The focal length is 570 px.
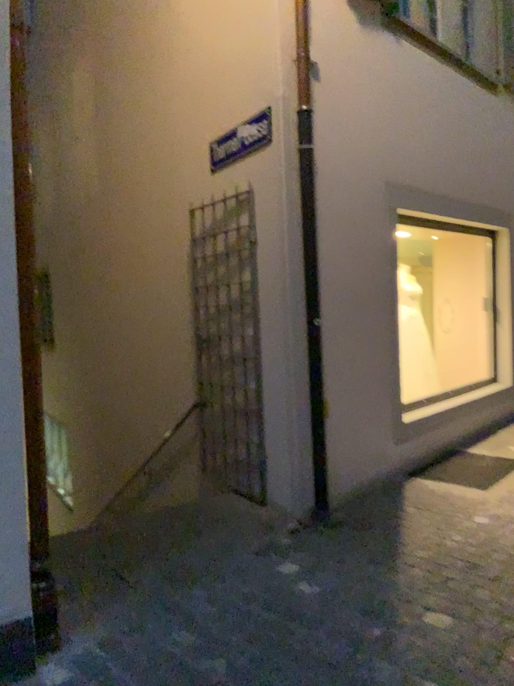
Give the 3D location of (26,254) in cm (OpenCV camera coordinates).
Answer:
(-91, -32, 227)

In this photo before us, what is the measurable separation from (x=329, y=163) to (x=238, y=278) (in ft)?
3.25

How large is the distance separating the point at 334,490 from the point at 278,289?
149 cm

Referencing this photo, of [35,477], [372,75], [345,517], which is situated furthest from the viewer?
[372,75]

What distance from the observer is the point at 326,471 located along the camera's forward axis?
12.7 feet

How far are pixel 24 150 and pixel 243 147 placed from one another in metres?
1.82

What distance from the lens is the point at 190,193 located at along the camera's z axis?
4523 millimetres

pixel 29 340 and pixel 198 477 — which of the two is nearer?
pixel 29 340

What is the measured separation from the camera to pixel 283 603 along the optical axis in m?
2.58

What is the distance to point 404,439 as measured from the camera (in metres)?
4.75

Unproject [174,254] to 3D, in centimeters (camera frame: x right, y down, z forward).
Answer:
(-71, -70, 495)

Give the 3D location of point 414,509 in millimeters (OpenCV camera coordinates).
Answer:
(1011, 1103, 3637)

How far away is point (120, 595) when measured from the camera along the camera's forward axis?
2.69 m

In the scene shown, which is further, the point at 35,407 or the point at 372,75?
the point at 372,75

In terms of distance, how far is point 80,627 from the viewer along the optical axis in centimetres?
244

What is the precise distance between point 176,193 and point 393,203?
69.0 inches

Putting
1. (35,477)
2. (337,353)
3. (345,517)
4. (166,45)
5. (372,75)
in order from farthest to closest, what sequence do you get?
(166,45) → (372,75) → (337,353) → (345,517) → (35,477)

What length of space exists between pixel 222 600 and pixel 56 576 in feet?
2.95

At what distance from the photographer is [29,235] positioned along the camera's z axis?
2.29m

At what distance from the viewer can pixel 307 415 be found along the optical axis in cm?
358

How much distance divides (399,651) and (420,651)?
8cm

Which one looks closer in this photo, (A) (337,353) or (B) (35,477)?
(B) (35,477)

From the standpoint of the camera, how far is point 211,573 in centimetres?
288
